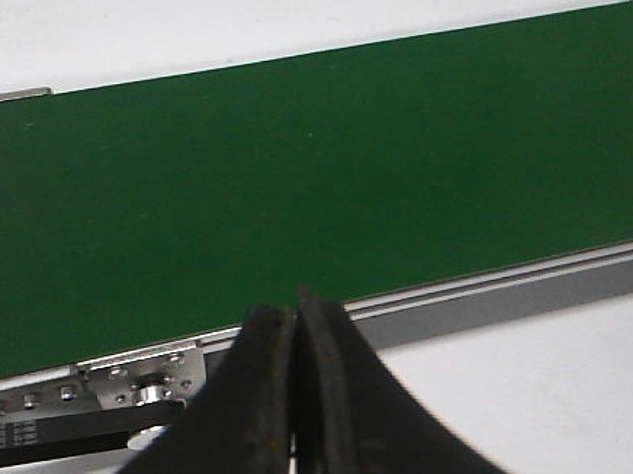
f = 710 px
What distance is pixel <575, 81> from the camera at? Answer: 39.0 centimetres.
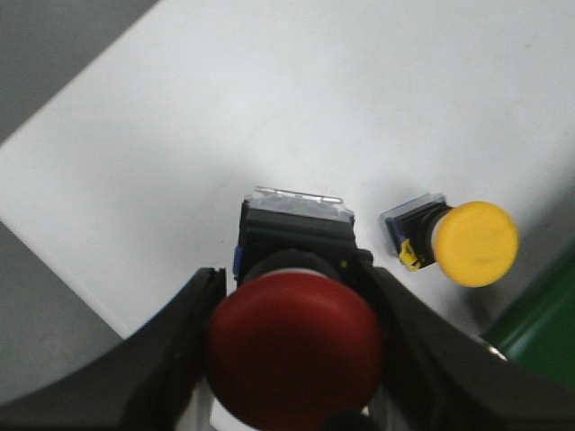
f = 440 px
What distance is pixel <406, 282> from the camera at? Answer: 27.6 centimetres.
